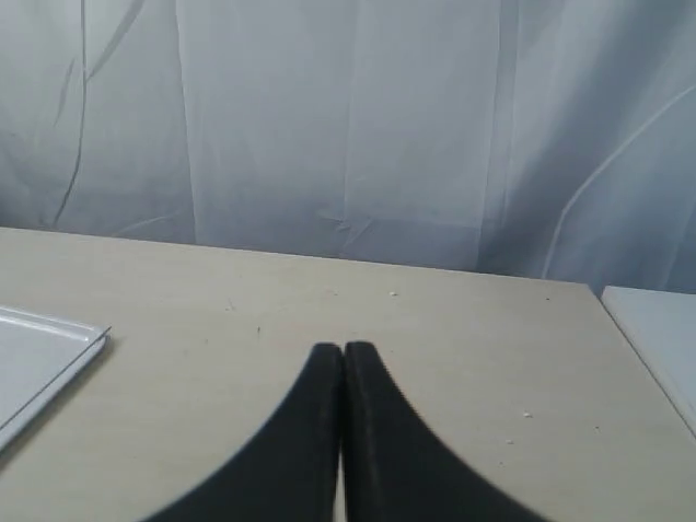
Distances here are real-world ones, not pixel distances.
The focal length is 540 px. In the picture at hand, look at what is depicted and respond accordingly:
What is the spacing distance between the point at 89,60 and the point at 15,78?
128 mm

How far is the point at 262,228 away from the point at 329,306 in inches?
10.72

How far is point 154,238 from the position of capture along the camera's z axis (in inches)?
36.51

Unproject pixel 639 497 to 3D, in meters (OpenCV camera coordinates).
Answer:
(0.250, 0.202, 0.477)

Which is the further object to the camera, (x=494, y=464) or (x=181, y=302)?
(x=181, y=302)

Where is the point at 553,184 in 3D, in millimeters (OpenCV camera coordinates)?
(310, -116, 815)

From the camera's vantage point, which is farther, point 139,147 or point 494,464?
point 139,147

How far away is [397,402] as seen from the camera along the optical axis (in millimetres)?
92

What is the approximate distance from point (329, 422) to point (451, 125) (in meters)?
0.738

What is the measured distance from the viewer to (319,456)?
0.245 feet

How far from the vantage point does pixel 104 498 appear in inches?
16.65

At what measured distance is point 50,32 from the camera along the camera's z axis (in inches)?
29.75

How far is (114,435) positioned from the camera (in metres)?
0.475

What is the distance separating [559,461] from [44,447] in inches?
17.56

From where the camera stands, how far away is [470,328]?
66.7 centimetres

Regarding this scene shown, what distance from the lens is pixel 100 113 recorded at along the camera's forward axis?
820 mm

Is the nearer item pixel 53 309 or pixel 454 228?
pixel 53 309

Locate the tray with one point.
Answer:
[42, 348]
